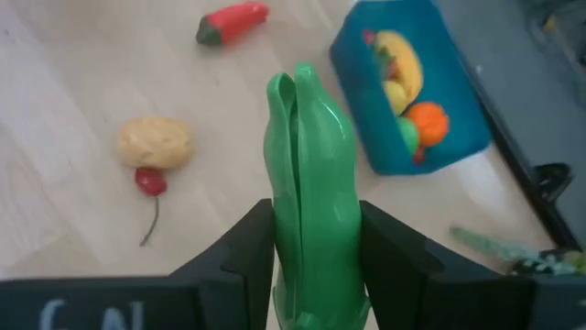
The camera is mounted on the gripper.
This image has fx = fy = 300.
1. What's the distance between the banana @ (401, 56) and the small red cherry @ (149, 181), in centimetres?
30.5 cm
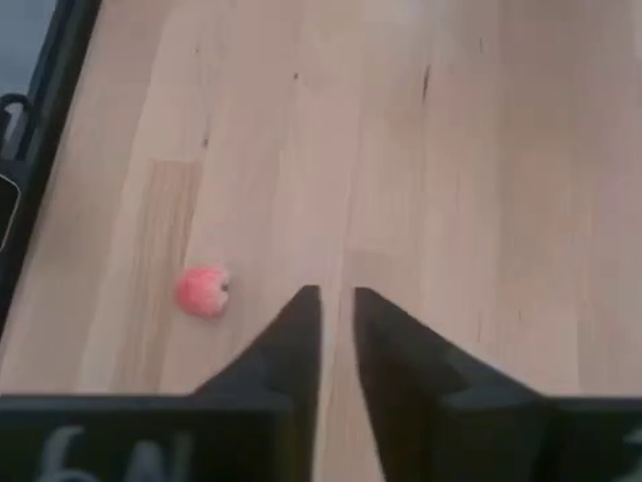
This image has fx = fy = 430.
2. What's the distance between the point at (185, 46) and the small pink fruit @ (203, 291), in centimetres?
17.5 cm
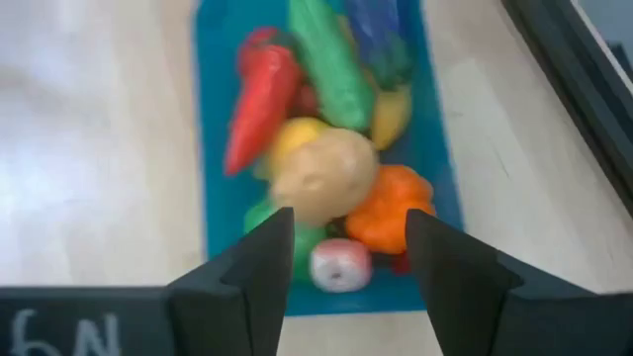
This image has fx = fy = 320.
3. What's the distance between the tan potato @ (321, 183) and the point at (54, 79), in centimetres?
30.0 cm
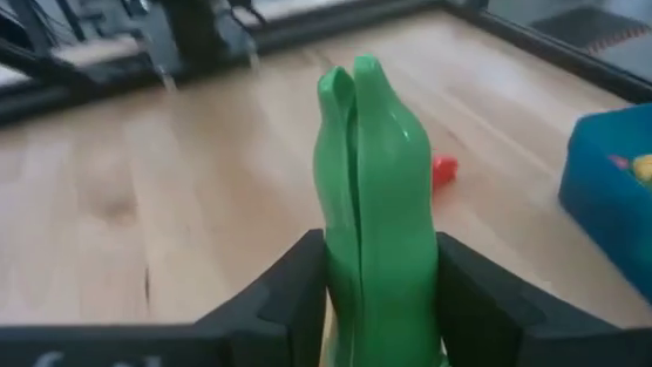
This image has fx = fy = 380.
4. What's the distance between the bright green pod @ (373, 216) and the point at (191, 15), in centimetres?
45.8 cm
